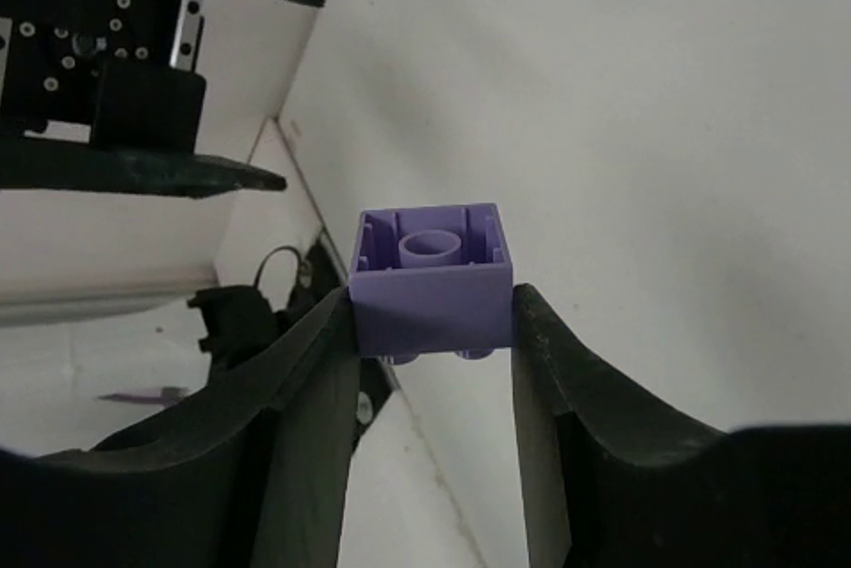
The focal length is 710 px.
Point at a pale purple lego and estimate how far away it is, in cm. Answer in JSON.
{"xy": [433, 275], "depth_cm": 13.8}
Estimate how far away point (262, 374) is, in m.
0.096
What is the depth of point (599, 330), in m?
0.449
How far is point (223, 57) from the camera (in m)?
0.775
